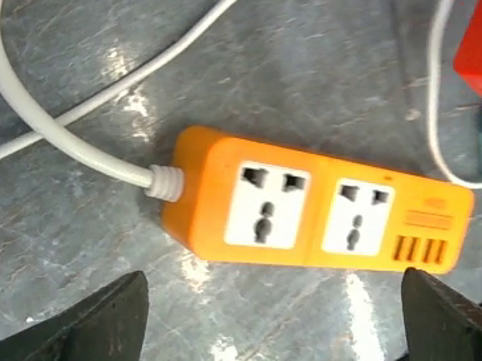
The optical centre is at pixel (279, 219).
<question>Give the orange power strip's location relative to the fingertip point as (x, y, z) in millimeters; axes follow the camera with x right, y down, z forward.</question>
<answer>(-5, -25, 59)</answer>
